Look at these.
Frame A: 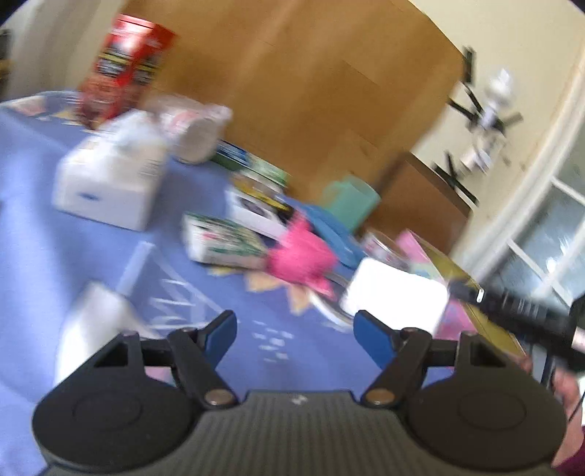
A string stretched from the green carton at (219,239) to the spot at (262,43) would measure 43.8 centimeters.
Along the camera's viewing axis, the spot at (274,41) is 41.5 centimeters out.
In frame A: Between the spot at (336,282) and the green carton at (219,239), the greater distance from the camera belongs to the spot at (336,282).
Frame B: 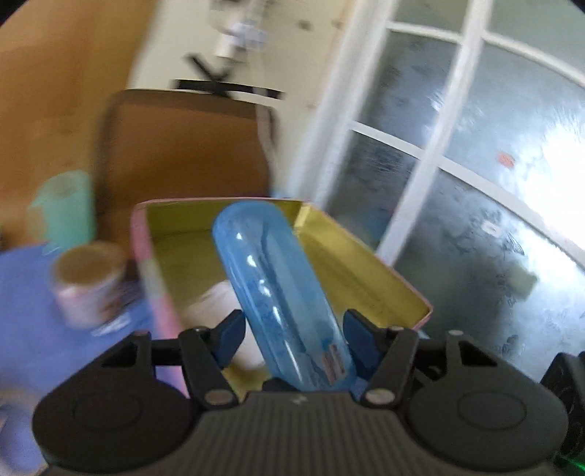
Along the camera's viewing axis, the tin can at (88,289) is 19.8 centimeters out.
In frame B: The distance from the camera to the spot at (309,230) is 49.2 centimeters.
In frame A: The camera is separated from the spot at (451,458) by 3.4 centimeters.
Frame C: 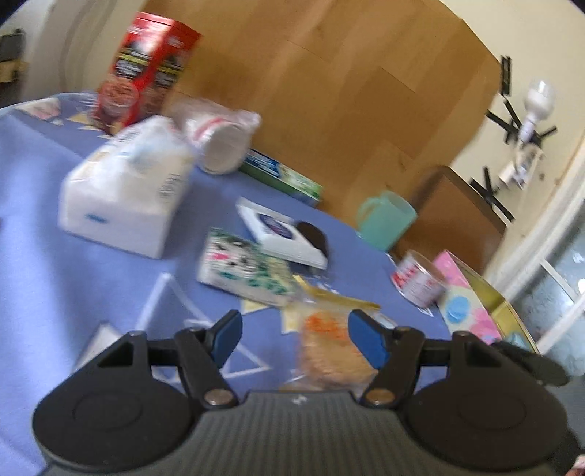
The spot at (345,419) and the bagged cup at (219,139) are 36.8 centimeters apart.
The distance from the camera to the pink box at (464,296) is 37.4 centimeters.
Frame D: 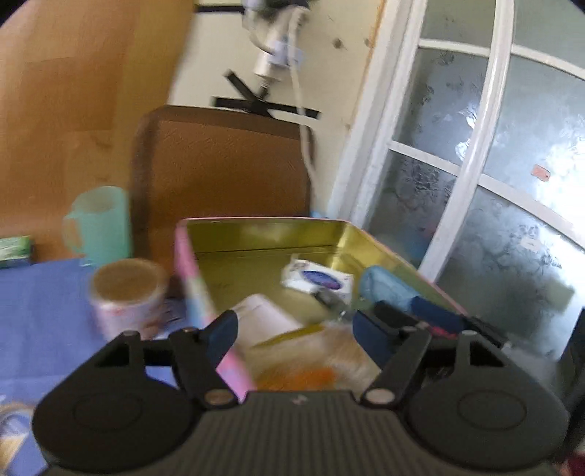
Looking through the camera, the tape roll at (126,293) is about 21.9 centimeters away.
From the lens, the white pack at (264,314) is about 28.2 centimeters away.
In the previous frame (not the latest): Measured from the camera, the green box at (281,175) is 46.4 centimeters away.
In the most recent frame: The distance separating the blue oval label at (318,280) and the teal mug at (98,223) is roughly 32.0 centimeters.
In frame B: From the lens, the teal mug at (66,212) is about 26.7 centimeters away.
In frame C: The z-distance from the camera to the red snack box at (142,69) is 25.3 centimeters.
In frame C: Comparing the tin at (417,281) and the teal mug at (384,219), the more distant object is the teal mug.
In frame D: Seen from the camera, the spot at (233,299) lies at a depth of 31.2 centimeters.
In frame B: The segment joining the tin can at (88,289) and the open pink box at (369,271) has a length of 36.2 centimeters.
